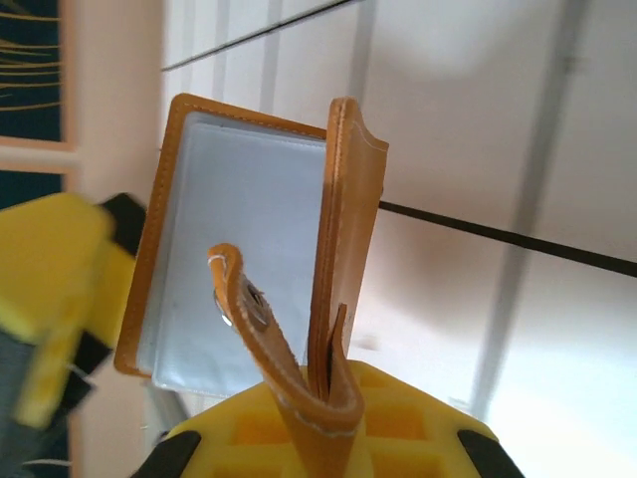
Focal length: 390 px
Operator: Is the distance from the camera to the spot at pixel (285, 194) greater than the distance to the spot at pixel (219, 419)? Reply YES or NO.
Robot: YES
Operator: If I'm looking through this camera, how far away is the spot at pixel (421, 348)?
Robot: Around 17.2 centimeters
Operator: How far apart, point to point, are the spot at pixel (421, 348) and the spot at pixel (285, 194)?
Robot: Around 10.4 centimeters
Operator: The spot at pixel (418, 250) or the spot at pixel (594, 339): which one is nearer the camera?
Robot: The spot at pixel (594, 339)
